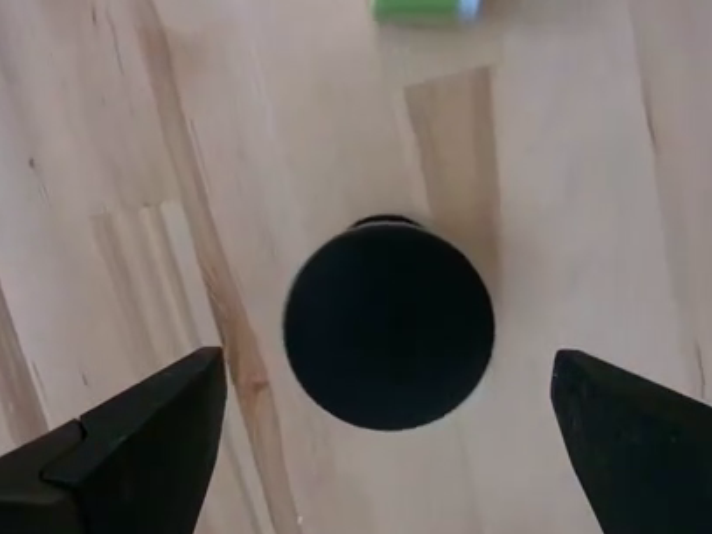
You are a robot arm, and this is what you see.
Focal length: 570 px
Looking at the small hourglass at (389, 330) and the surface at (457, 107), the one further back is the surface at (457, 107).
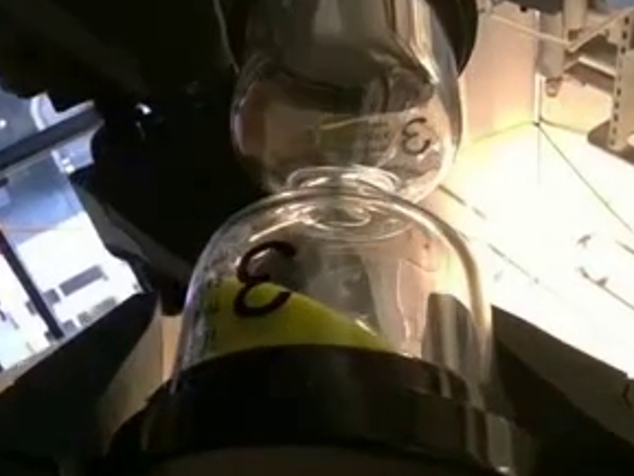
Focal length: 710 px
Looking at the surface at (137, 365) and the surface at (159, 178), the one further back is the surface at (159, 178).
